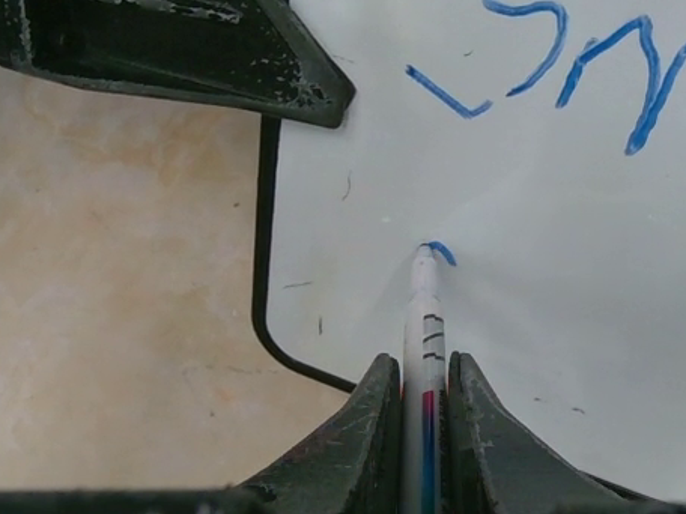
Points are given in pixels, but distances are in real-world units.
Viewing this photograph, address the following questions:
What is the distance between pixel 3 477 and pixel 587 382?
23.1 cm

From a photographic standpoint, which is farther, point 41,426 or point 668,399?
point 41,426

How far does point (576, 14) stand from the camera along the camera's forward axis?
0.148 meters

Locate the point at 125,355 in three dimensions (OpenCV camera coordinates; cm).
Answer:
(-8.9, 4.2, 28.8)

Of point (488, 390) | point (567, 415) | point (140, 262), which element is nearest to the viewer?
point (488, 390)

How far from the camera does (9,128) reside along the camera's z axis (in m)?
0.335

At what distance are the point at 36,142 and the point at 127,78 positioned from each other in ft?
0.553

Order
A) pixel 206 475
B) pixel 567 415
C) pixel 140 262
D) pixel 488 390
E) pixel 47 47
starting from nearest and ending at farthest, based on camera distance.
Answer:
pixel 488 390
pixel 47 47
pixel 567 415
pixel 206 475
pixel 140 262

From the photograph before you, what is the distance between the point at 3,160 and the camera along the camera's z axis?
1.080ft

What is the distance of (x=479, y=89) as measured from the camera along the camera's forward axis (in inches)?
6.61

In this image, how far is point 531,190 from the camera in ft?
0.574

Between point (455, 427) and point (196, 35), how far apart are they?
0.128 metres

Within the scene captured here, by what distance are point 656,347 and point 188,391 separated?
7.31 inches

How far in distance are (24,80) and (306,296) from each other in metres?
0.205

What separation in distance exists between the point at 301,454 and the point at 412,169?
0.115 metres

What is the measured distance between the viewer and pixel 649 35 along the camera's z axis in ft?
0.471

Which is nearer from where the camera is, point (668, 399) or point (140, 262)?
point (668, 399)

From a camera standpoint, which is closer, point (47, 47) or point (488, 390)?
point (488, 390)

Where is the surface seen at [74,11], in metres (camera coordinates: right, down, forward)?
(-0.067, -0.062, 0.179)

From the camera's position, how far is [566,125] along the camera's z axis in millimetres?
162

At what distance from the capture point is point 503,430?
92 millimetres

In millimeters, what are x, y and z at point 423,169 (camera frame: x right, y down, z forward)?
(23, -25, 186)

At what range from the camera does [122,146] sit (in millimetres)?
323
